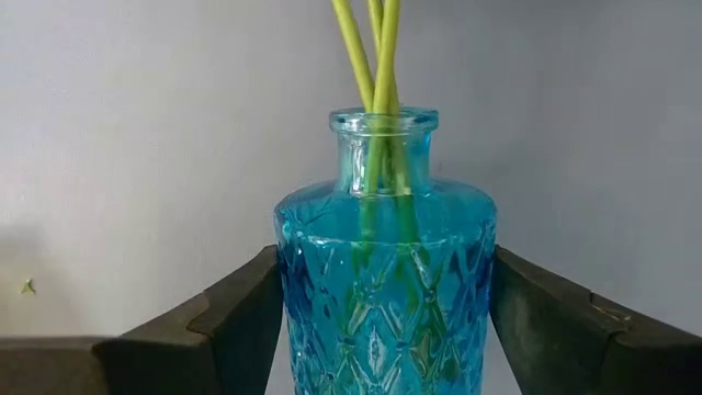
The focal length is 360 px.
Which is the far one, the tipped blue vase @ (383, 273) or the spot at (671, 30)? It's the spot at (671, 30).
